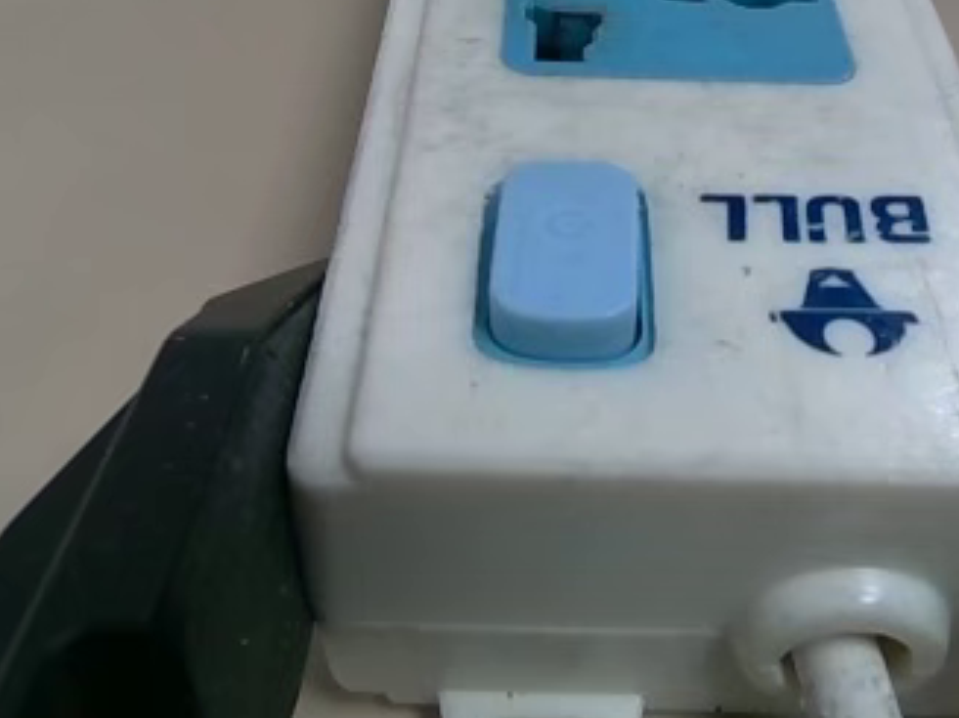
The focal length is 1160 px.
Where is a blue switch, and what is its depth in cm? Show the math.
Pixel: (567, 259)
Opposite edges: (482, 263), (649, 263)
Apparent size = 649 - 482 = 167 px
Physical size: about 1.2 cm
Distance from the camera = focal length * physical size / apparent size = 1160 * 1.2 / 167 = 8.3 cm
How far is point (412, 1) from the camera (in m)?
0.118
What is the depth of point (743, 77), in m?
0.106
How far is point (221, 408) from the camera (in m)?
0.072
